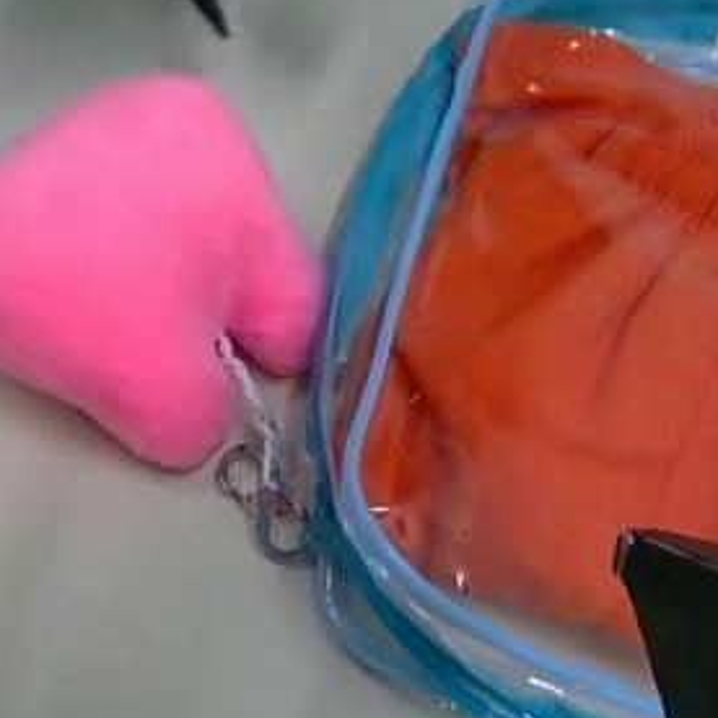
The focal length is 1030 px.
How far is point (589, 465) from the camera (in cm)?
23.5
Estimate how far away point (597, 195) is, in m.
0.276
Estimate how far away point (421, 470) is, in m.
0.243
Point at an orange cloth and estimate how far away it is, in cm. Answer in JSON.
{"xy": [714, 312], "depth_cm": 25.7}
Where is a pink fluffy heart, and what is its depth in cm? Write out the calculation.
Position in the image: (125, 237)
Edge pixels: (19, 377), (261, 158)
Apparent span = sqrt((261 - 19)^2 + (377 - 158)^2) = 326 px
Physical span ≈ 8.0 cm
Depth = focal length * physical span / apparent span = 1030 * 8.0 / 326 = 25.3 cm
